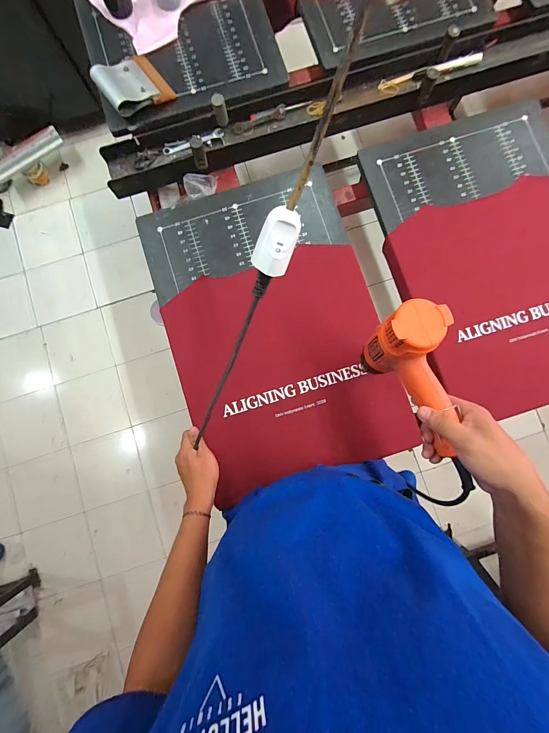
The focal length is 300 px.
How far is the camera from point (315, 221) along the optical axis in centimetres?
60.2

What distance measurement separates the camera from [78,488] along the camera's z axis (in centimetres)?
146.5

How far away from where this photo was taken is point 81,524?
146.5 centimetres

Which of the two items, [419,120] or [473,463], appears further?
[419,120]

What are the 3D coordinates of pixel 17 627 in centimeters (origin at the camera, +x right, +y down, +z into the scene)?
(-121.6, 123.6, 139.8)

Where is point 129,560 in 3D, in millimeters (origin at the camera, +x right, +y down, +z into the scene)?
(-723, 966, 1469)

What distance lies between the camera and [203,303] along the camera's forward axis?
1.925ft

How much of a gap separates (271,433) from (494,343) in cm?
46.7

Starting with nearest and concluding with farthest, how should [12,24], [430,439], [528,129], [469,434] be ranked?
1. [469,434]
2. [430,439]
3. [528,129]
4. [12,24]

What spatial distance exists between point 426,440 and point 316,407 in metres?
0.23

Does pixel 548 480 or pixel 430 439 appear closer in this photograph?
pixel 430 439

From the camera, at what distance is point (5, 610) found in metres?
1.38

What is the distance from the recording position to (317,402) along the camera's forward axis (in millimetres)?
562

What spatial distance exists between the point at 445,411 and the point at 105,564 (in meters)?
1.79

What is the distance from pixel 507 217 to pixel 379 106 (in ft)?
1.14

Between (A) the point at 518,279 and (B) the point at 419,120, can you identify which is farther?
(B) the point at 419,120

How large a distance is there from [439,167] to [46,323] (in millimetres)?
1815

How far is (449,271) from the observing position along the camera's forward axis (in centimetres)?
60.6

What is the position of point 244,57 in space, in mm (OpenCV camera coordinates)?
(-66, -679, 650)

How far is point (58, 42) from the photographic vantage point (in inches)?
49.56

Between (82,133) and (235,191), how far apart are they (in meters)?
1.59

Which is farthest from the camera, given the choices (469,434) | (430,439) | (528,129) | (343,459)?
(528,129)

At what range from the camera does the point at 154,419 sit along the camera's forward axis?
1555 mm
